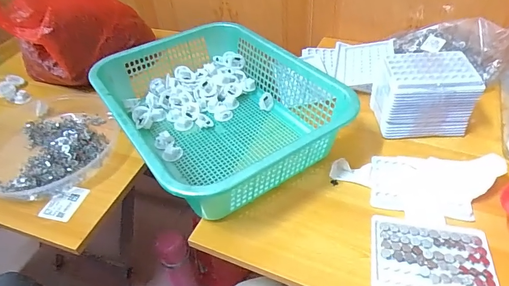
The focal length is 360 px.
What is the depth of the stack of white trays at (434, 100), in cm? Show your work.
Opposite edges: (371, 89), (485, 89)
Physical size ≈ 18.2 cm
Size in the image = 485 − 371 = 114 px
Distance = focal length × physical size / size in the image = 360 × 18.2 / 114 = 57.5 cm
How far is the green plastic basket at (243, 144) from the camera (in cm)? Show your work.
Opposite edges: (159, 185), (325, 73)
Physical size ≈ 33.2 cm
Size in the image = √((325 − 159)² + (185 − 73)²) = 200 px
Distance = focal length × physical size / size in the image = 360 × 33.2 / 200 = 59.8 cm
